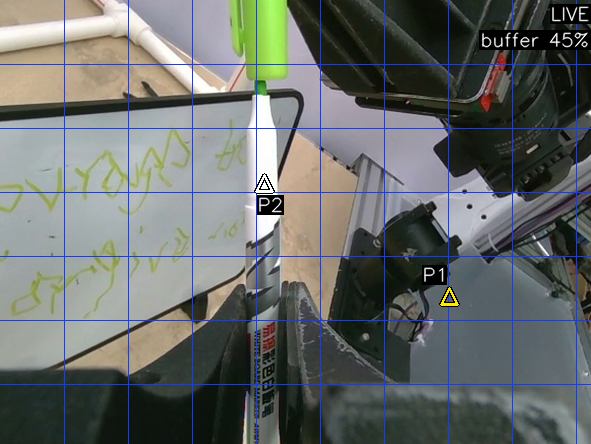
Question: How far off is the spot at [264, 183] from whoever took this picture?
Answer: 12 centimetres

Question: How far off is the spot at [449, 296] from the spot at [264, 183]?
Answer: 64 centimetres

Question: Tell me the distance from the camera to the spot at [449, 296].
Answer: 69 centimetres

